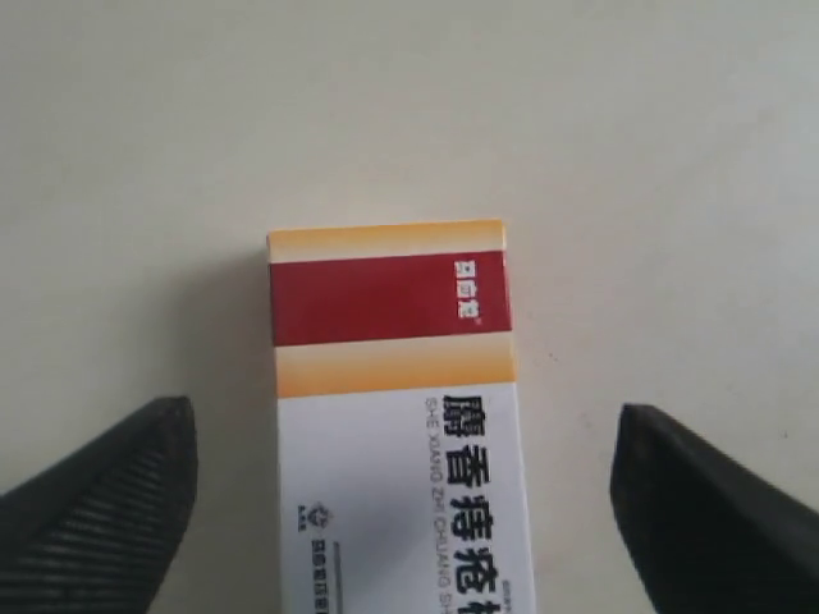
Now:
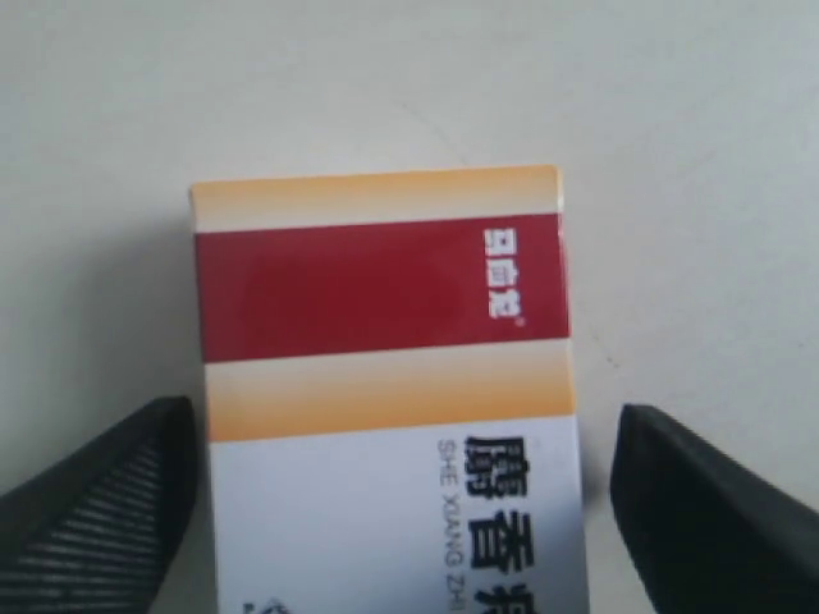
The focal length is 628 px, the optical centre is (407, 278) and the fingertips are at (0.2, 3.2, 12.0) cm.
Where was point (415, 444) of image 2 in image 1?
[411, 400]
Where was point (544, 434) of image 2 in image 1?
[494, 394]
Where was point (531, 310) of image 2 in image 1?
[485, 313]
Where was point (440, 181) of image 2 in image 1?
[426, 229]
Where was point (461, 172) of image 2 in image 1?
[439, 224]
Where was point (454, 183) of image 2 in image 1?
[435, 231]
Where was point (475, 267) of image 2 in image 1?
[449, 285]
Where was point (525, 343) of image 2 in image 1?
[481, 334]
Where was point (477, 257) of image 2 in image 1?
[450, 279]
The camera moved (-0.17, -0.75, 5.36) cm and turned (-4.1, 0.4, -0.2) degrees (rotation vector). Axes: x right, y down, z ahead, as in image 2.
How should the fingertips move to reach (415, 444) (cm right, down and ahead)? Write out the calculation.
In image 1: (411, 400)
Lens distortion: small
Without the rotation = (411, 400) rotated by (4.1, -0.4, 0.2) degrees = (406, 354)
Shift in y = 354 - 444 = -90 px
Pixels from centre = 354 - 278 = 76 px
Depth = (focal length · move down - pixels from centre · move ahead) / shift = (628 · (-0.75) - 76 · 5.36) / (-90) = (-471 - 407.36) / (-90) = -878.36 / (-90) = 9.8 cm
Right of the camera = (x - centre x) · depth / focal length = (415 - 407) · 9.8 / 628 = 0.1 cm
Down from the camera = (y - centre y) · depth / focal length = (444 - 278) · 9.8 / 628 = 2.6 cm
Offset = (right, down, depth) - fingertips = (0.1, 2.6, 9.8) - (0.2, 3.2, 12.0) = (-0.1, -0.6, -2.2) cm
Would the fingertips close on that exact spot? maybe
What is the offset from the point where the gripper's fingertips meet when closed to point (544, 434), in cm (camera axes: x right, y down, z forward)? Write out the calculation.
In image 1: (494, 394)
Lens distortion: small
Without the rotation = (494, 394) rotated by (4.1, -0.4, 0.2) degrees = (488, 348)
Shift in y = 348 - 434 = -86 px
Pixels from centre = 348 - 278 = 70 px
Depth = (focal length · move down - pixels from centre · move ahead) / shift = (628 · (-0.75) - 70 · 5.36) / (-86) = (-471 - 375.2) / (-86) = -846.2 / (-86) = 9.8 cm
Right of the camera = (x - centre x) · depth / focal length = (544 - 407) · 9.8 / 628 = 2.1 cm
Down from the camera = (y - centre y) · depth / focal length = (434 - 278) · 9.8 / 628 = 2.4 cm
Offset = (right, down, depth) - fingertips = (2.1, 2.4, 9.8) - (0.2, 3.2, 12.0) = (1.9, -0.8, -2.2) cm
Would the fingertips close on that exact spot? maybe
